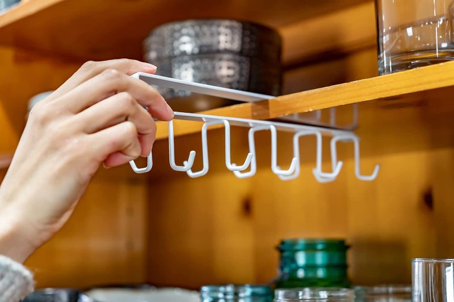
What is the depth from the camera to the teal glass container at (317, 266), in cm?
102.4
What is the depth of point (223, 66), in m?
1.000
